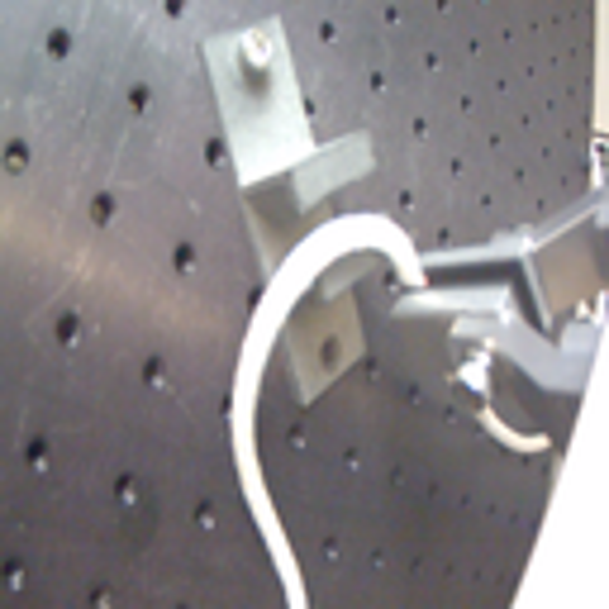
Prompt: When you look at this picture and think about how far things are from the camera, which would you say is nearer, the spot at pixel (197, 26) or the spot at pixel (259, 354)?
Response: the spot at pixel (259, 354)

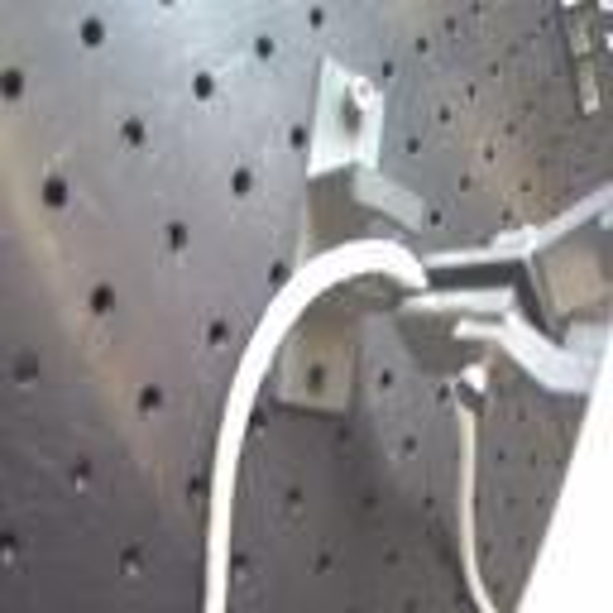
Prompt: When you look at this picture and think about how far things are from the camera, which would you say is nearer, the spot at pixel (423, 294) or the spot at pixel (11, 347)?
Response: the spot at pixel (11, 347)

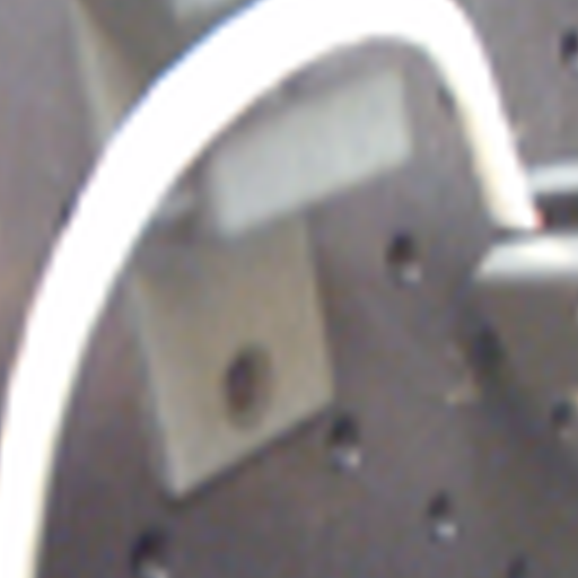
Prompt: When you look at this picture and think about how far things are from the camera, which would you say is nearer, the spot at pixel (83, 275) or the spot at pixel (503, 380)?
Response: the spot at pixel (83, 275)

